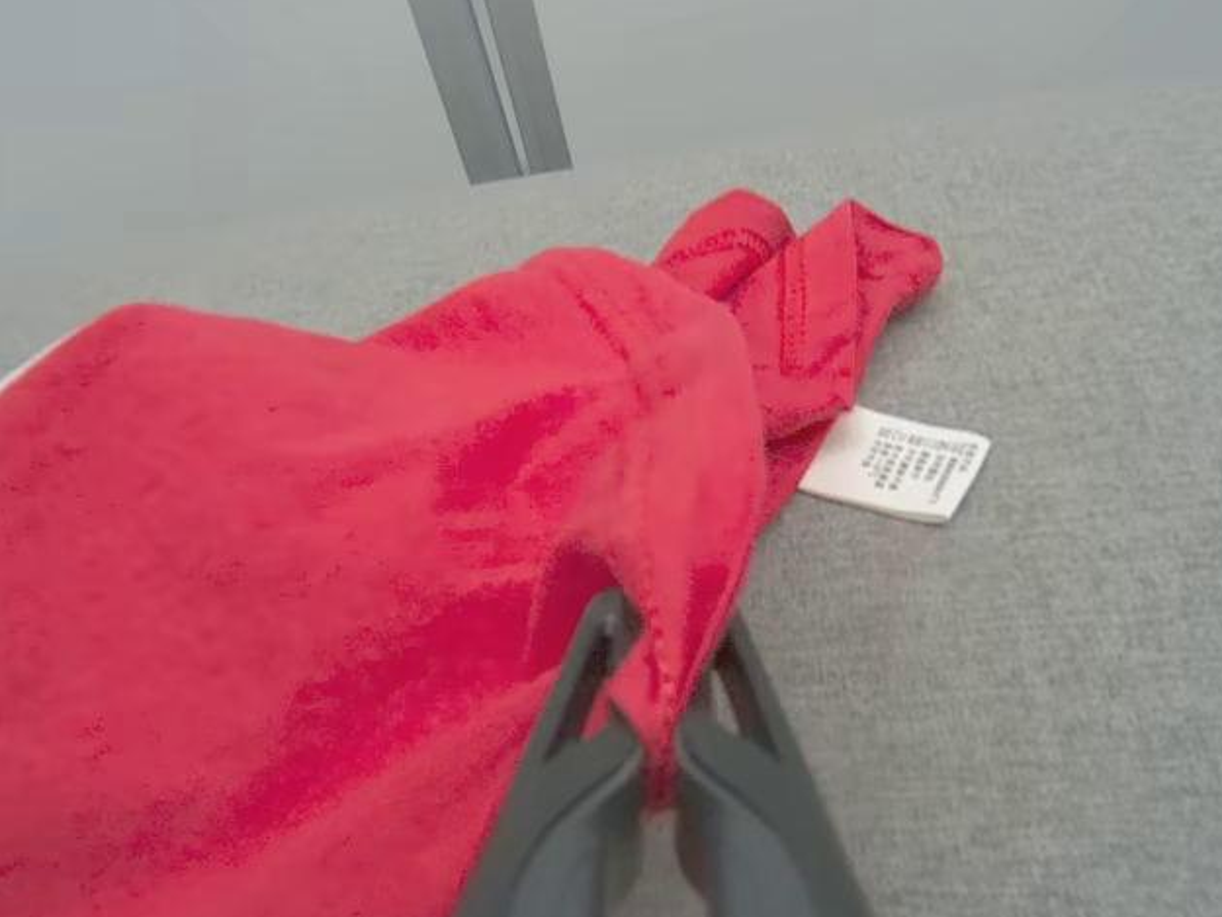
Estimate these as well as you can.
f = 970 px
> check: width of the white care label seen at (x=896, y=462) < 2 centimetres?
No.
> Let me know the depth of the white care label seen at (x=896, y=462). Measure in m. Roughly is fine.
0.20 metres.
